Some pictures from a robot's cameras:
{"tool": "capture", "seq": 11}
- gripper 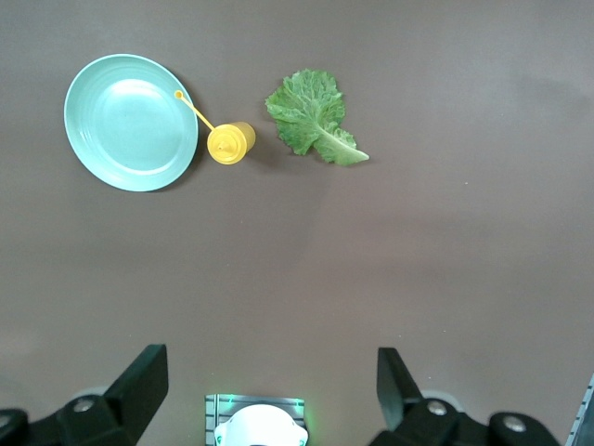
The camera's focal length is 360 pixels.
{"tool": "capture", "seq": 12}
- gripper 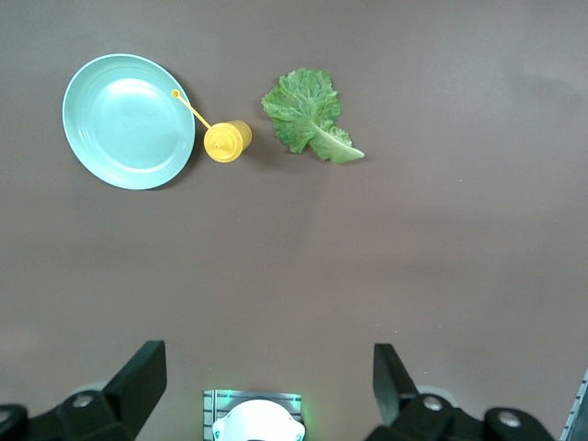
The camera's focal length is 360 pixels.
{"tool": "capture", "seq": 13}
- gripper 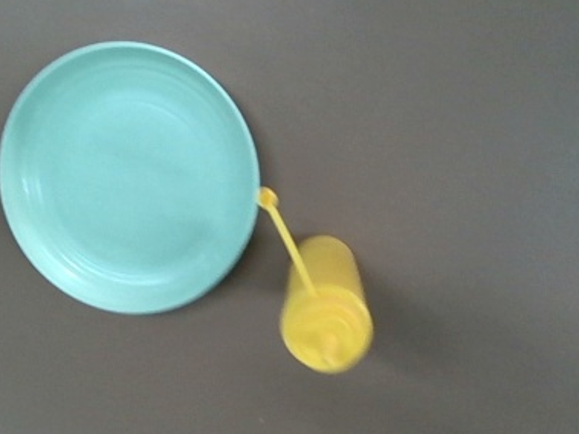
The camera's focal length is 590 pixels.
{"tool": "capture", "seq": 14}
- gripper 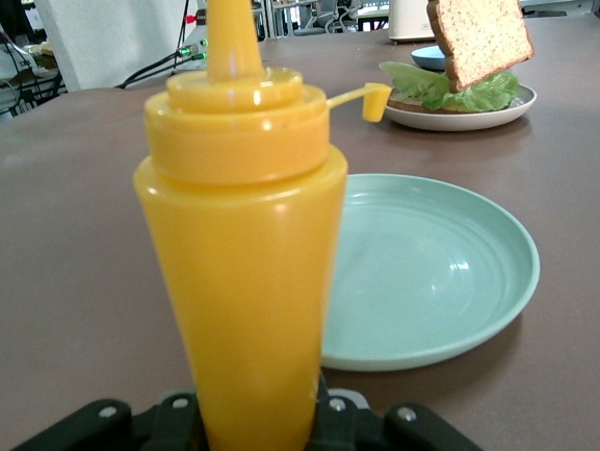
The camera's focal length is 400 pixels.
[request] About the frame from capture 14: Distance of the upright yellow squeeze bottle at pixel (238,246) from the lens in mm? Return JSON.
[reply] {"result_mm": 73}
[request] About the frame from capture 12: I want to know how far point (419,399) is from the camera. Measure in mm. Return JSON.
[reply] {"result_mm": 108}
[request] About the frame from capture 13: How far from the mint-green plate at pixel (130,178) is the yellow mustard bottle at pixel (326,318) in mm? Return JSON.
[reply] {"result_mm": 212}
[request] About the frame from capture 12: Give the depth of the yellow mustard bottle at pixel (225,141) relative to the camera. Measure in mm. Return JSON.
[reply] {"result_mm": 423}
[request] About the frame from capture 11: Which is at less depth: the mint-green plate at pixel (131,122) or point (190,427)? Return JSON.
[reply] {"result": "mint-green plate at pixel (131,122)"}
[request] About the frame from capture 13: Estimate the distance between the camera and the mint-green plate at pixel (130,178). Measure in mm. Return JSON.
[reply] {"result_mm": 445}
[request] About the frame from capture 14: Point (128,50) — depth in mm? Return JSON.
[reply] {"result_mm": 1205}
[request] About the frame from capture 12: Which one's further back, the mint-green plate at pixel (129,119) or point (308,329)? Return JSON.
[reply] {"result": "point (308,329)"}
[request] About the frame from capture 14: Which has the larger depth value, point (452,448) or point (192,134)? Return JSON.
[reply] {"result": "point (452,448)"}
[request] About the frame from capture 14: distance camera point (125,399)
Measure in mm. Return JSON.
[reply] {"result_mm": 201}
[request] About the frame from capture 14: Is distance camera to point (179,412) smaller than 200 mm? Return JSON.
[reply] {"result": true}
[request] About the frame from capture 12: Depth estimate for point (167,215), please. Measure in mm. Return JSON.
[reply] {"result_mm": 604}
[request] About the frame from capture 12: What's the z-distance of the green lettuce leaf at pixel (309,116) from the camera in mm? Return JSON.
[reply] {"result_mm": 539}
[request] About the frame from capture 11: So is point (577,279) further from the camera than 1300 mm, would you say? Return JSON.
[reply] {"result": false}
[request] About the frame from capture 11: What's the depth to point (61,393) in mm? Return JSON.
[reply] {"result_mm": 700}
